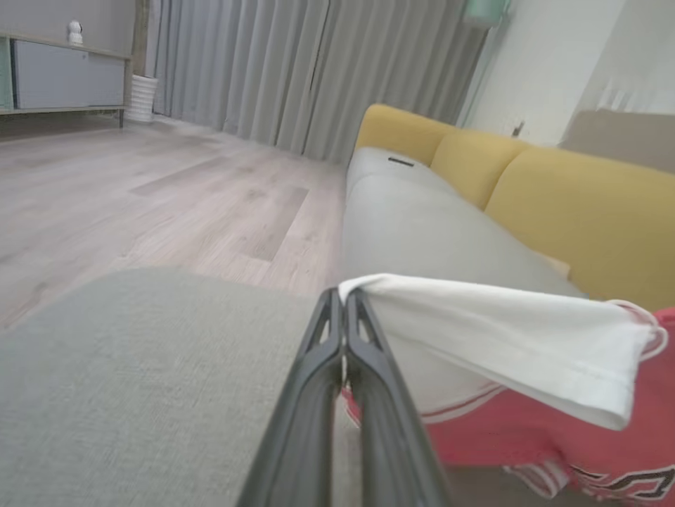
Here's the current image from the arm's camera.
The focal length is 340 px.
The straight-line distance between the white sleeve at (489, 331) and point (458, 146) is 2.37 metres.
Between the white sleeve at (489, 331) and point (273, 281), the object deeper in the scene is point (273, 281).
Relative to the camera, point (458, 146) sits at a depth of 2.25 metres.
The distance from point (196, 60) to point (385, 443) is 4.13 metres.
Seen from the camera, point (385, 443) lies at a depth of 0.06 metres.
